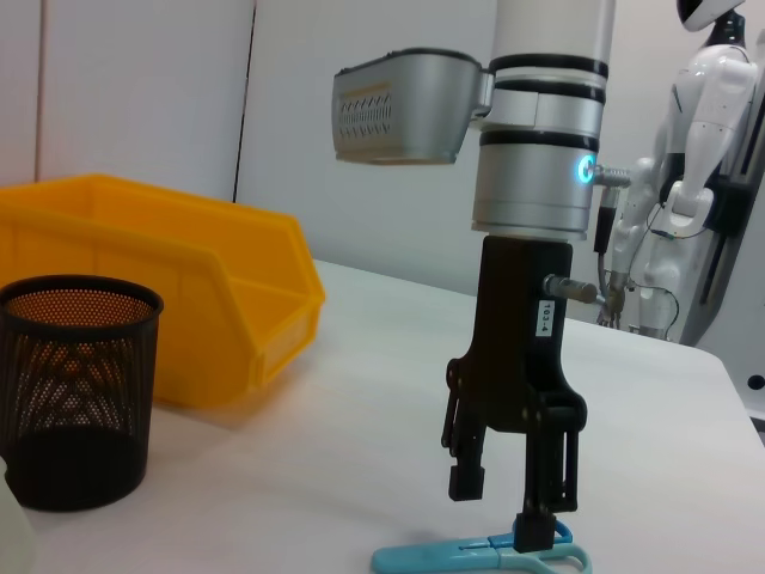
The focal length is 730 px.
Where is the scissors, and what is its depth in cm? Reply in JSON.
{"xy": [478, 556], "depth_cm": 39.1}
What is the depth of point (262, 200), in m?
0.960
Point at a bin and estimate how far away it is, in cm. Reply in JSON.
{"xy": [181, 276], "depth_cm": 46.7}
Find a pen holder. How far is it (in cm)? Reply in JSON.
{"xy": [78, 383], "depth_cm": 36.5}
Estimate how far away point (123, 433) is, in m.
0.391
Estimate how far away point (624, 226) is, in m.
2.352
